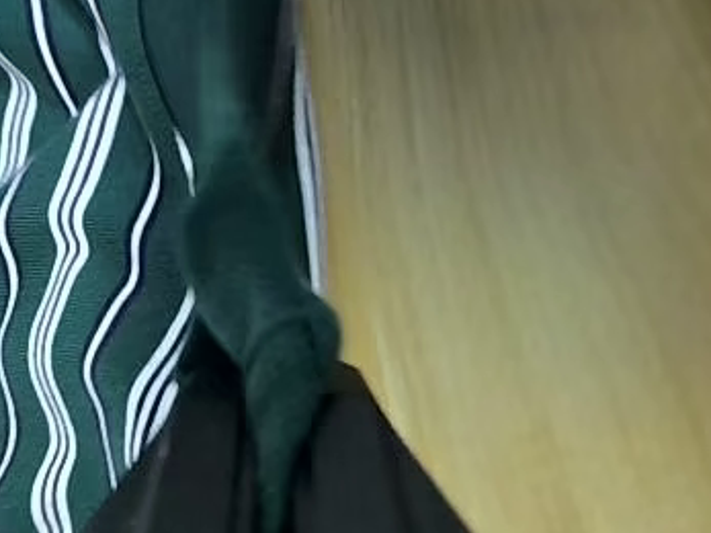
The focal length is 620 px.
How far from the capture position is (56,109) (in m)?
0.144

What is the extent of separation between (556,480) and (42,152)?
5.24 inches

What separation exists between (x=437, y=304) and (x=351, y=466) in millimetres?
79

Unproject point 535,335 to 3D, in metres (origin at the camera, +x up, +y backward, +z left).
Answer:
(-0.014, -0.135, -0.036)

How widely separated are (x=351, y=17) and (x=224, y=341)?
109 millimetres

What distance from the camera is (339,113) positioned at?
0.501 feet

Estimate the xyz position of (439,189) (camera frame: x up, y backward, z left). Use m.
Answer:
(0.017, -0.145, -0.018)

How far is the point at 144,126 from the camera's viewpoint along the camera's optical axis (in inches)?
5.27

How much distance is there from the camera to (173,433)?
66mm

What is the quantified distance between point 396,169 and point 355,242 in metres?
0.019

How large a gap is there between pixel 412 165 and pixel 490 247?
0.085 ft

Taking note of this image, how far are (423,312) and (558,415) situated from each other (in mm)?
33

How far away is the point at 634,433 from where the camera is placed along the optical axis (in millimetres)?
126

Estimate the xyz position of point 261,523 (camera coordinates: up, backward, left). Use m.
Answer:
(-0.026, -0.062, 0.010)

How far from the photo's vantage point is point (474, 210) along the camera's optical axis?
0.469ft

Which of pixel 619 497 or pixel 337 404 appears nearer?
pixel 337 404

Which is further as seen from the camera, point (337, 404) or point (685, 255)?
point (685, 255)

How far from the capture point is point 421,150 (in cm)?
14.8

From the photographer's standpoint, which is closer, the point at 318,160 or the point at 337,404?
the point at 337,404

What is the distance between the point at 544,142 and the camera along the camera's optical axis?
14.3 cm

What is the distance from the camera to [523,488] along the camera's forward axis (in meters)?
0.128
